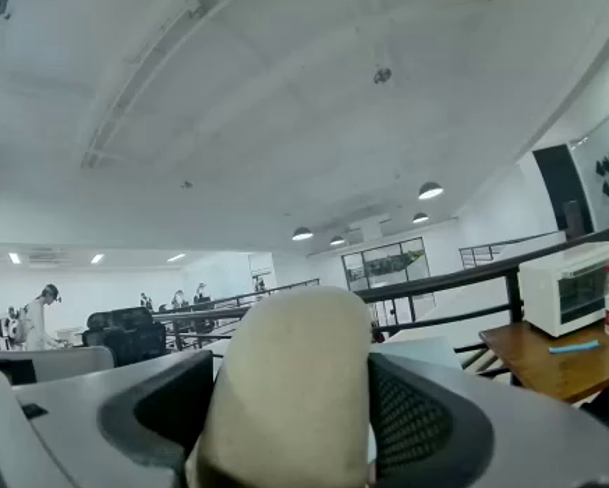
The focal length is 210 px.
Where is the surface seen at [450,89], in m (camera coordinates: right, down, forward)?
(2.197, -2.310, 2.420)

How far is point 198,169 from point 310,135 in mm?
2062

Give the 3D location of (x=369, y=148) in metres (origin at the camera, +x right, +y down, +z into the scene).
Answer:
(1.257, -1.827, 3.787)

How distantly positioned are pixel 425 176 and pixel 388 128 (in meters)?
2.23

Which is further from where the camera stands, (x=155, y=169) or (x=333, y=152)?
(x=333, y=152)

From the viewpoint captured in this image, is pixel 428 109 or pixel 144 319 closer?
pixel 144 319

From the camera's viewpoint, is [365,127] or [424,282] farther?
[365,127]

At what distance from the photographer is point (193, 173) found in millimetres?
3552

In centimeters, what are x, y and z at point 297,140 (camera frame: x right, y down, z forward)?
(-10.6, -174.8, 335.4)

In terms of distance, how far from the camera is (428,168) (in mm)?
4541

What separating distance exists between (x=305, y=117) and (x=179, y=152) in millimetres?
2062

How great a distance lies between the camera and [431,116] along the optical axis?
299.1 cm

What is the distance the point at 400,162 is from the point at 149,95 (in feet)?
15.10

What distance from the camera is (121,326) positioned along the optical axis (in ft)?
3.81

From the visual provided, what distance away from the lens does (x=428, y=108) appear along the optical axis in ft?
9.26

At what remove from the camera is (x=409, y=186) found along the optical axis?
5.28 metres

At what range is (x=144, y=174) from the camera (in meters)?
2.93

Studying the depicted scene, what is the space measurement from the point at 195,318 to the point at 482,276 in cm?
211.1

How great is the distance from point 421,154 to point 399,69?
226.7cm

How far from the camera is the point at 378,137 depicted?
3503mm

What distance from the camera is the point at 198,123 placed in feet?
8.21

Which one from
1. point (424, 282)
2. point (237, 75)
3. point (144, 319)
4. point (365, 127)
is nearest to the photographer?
point (424, 282)

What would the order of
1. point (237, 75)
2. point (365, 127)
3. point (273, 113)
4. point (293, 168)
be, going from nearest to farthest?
point (237, 75), point (273, 113), point (365, 127), point (293, 168)
